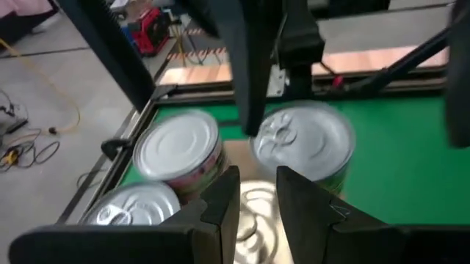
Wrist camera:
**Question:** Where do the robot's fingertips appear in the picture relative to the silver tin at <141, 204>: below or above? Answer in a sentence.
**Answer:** The robot's fingertips appear above the silver tin at <141, 204> in the picture.

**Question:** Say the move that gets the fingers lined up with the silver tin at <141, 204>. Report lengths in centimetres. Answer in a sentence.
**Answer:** To point right at the silver tin at <141, 204>, I need to shift 9 centimetres left and 6 centimetres down.

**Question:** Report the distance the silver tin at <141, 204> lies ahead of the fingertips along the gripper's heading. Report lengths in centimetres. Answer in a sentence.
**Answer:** The forward offset of the silver tin at <141, 204> from the gripper's fingertips along the tool axis is 6 centimetres.

